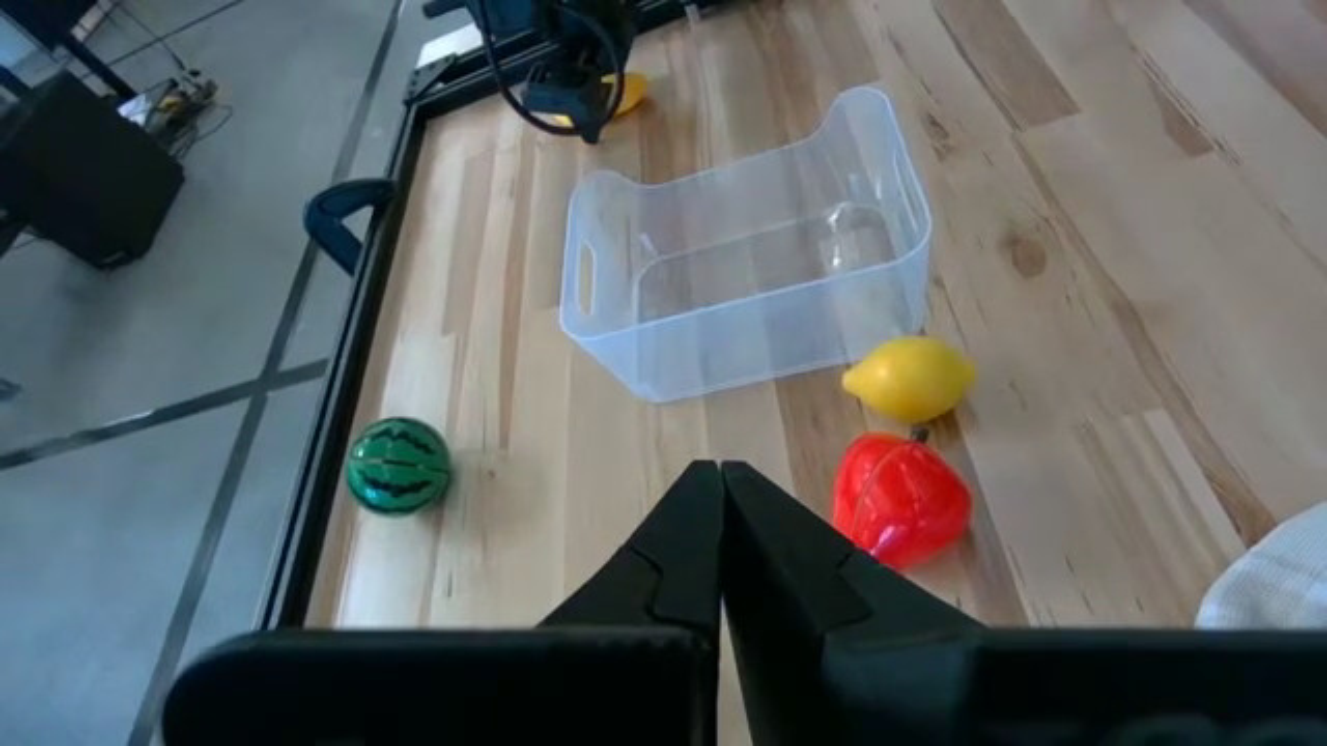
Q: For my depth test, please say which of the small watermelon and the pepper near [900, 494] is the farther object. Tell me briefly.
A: The small watermelon is deeper.
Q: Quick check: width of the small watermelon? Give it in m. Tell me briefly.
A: Around 0.06 metres, I'd say.
